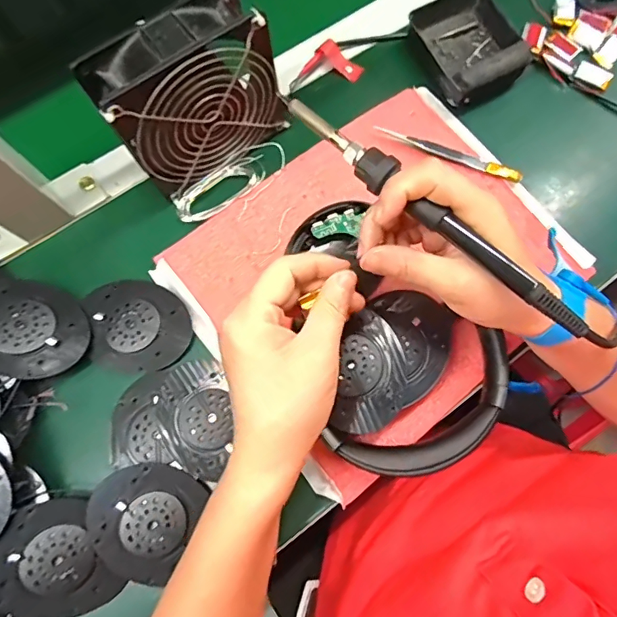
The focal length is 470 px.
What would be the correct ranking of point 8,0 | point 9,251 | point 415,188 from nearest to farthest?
point 415,188 < point 9,251 < point 8,0

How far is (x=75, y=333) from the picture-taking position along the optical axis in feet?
1.189

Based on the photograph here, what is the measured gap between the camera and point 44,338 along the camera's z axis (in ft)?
1.160

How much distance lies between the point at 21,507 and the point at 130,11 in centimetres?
103.1

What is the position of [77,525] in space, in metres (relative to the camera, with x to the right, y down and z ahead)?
(-0.148, 0.140, 0.326)

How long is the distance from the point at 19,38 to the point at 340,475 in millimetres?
1050

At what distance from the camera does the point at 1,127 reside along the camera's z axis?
956mm

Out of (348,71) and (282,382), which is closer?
(282,382)

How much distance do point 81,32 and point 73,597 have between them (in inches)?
42.96

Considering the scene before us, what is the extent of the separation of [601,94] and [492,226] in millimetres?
280

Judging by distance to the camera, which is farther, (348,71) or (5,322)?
(348,71)

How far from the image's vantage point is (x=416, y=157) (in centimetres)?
38.7

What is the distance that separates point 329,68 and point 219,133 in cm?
13.2

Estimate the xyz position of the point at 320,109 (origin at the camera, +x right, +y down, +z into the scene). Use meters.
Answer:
(0.012, -0.182, 0.426)

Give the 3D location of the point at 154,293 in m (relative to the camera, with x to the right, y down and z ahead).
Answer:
(-0.117, -0.012, 0.375)

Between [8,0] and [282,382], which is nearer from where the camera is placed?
[282,382]

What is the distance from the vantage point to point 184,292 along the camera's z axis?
1.223ft

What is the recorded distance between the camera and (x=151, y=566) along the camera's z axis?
0.323m

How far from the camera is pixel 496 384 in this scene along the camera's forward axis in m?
0.318

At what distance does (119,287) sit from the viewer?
1.242 ft

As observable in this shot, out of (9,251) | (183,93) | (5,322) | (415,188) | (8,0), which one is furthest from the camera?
(8,0)

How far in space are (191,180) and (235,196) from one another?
0.036 m

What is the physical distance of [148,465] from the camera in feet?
1.111
